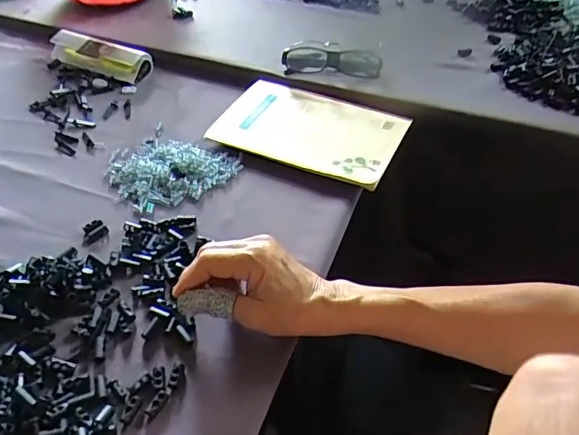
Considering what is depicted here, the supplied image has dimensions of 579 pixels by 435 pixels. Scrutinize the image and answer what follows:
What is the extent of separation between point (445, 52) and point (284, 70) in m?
0.233

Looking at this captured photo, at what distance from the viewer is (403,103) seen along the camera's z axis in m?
0.592

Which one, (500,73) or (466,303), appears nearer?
(466,303)

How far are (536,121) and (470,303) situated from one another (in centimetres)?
31.1

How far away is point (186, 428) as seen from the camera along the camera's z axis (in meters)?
0.339

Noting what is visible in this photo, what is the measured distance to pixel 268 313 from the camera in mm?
359

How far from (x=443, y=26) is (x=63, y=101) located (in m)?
0.576

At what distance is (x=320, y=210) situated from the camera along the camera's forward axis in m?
0.496

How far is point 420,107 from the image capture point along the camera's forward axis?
1.926ft

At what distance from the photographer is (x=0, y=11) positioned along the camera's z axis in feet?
2.730

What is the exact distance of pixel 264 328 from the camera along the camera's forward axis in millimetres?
364

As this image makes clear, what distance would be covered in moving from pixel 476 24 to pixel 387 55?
0.209 metres

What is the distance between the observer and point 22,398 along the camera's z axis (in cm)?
34.2

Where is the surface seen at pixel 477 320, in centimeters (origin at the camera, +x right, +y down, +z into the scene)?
(14.1, 7.7, 36.5)

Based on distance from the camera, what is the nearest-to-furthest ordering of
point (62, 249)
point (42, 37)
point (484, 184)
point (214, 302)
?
point (214, 302) → point (62, 249) → point (484, 184) → point (42, 37)

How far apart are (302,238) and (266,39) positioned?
393 millimetres

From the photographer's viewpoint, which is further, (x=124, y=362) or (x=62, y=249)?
(x=62, y=249)

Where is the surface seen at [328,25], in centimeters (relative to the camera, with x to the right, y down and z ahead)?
(6.1, -29.7, 75.1)

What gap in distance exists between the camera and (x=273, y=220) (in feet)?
1.607

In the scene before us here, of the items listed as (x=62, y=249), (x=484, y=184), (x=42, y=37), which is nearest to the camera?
(x=62, y=249)

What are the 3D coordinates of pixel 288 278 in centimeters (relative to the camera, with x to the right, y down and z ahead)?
(-0.1, 4.5, 35.8)

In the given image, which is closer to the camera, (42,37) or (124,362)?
(124,362)

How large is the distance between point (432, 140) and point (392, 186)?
0.286 feet
